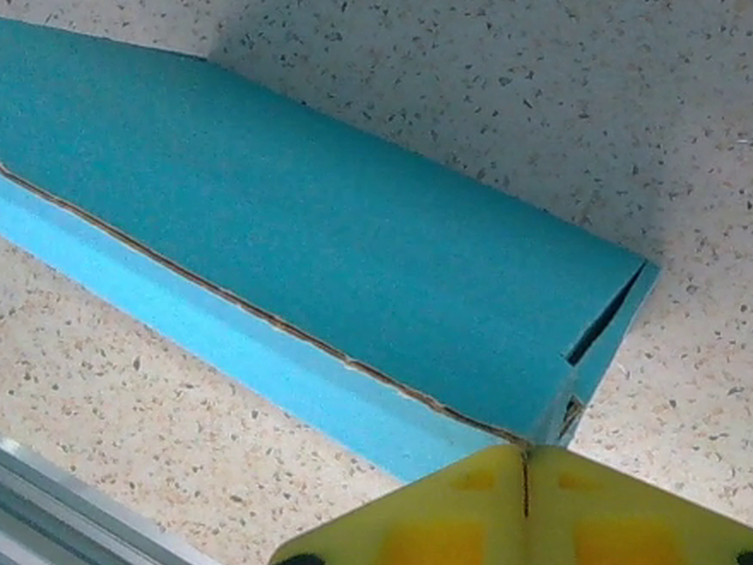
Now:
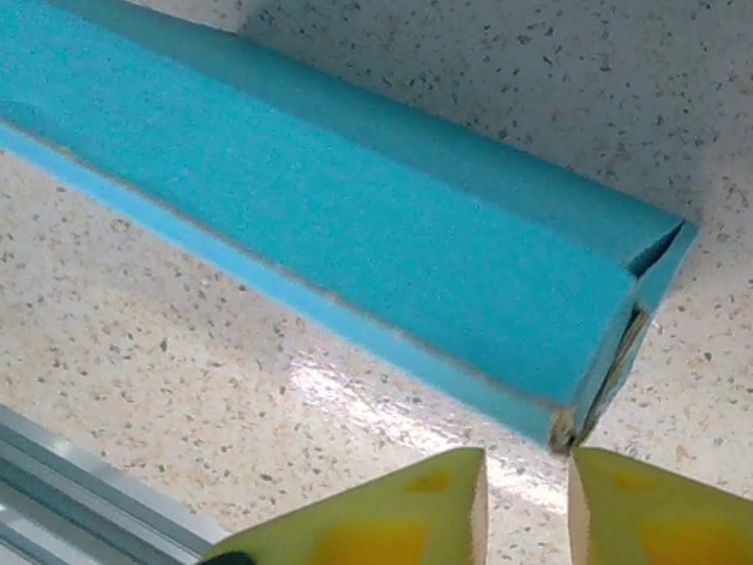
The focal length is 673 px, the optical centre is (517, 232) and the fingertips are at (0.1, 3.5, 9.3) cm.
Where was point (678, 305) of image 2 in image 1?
[645, 352]
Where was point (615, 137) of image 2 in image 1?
[590, 184]
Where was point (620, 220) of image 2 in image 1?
[578, 283]
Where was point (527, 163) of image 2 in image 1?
[502, 212]
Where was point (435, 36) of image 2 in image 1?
[416, 73]
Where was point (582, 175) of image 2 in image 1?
[558, 218]
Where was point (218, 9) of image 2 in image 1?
[198, 31]
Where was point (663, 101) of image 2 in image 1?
[639, 152]
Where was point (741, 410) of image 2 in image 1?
[703, 456]
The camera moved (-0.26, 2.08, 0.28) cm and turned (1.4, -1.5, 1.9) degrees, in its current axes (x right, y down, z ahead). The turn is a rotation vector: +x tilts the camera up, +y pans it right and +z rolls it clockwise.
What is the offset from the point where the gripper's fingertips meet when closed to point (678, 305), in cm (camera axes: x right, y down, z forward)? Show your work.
Match in image 1: (645, 352)
Lens distortion: small
With the camera's turn undone = (645, 352) rotated by (-1.4, 1.5, -1.9) degrees = (668, 365)
Shift in y = 365 - 305 = 60 px
Pixels from centre = 365 - 232 = 133 px
Depth = (focal length * move down - pixels from centre * move ahead) / shift = (673 * 2.08 - 133 * 0.28) / 60 = (1399.84 - 37.24) / 60 = 1362.6 / 60 = 22.7 cm
Right of the camera = (x - centre x) * depth / focal length = (678 - 517) * 22.7 / 673 = 5.4 cm
Down from the camera = (y - centre y) * depth / focal length = (305 - 232) * 22.7 / 673 = 2.5 cm
From the fingertips = (right, down, depth) - fingertips = (5.4, 2.5, 22.7) - (0.1, 3.5, 9.3) = (5.3, -1.0, 13.4) cm
Between the fingers? no
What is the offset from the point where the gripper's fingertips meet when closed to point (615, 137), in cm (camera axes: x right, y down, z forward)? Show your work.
Match in image 1: (590, 184)
Lens distortion: small
With the camera's turn undone = (590, 184) rotated by (-1.4, 1.5, -1.9) degrees = (606, 198)
Shift in y = 198 - 137 = 61 px
Pixels from centre = 198 - 232 = -34 px
Depth = (focal length * move down - pixels from centre * move ahead) / shift = (673 * 2.08 - (-34) * 0.28) / 61 = (1399.84 - (-9.52)) / 61 = 1409.36 / 61 = 23.1 cm
Right of the camera = (x - centre x) * depth / focal length = (615 - 517) * 23.1 / 673 = 3.4 cm
Down from the camera = (y - centre y) * depth / focal length = (137 - 232) * 23.1 / 673 = -3.3 cm
From the fingertips = (right, down, depth) - fingertips = (3.4, -3.3, 23.1) - (0.1, 3.5, 9.3) = (3.3, -6.8, 13.8) cm
Between the fingers? no
